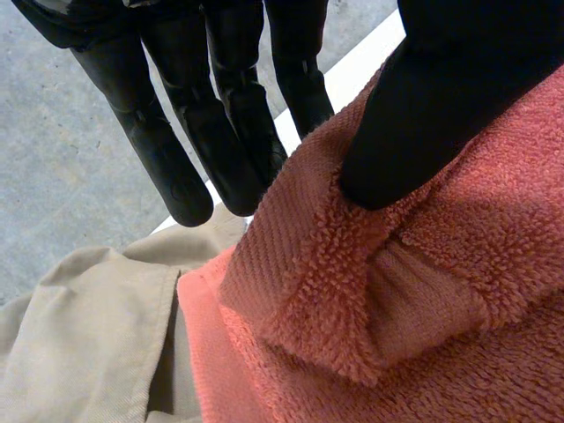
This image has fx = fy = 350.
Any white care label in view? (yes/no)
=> no
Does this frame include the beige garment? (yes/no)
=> yes
